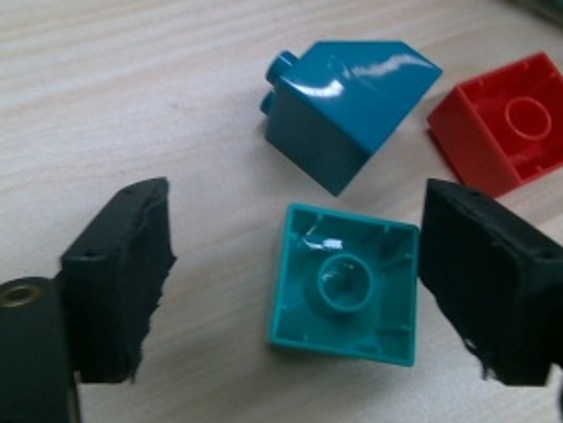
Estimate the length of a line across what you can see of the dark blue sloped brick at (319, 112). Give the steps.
Real size: about 4.1 cm
Endpoints: (284, 155), (381, 40)
Apparent size = sqrt((381 - 284)^2 + (155 - 40)^2) = 150 px
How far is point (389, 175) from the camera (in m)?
0.13
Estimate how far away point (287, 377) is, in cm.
11.2
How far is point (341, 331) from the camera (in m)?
0.10
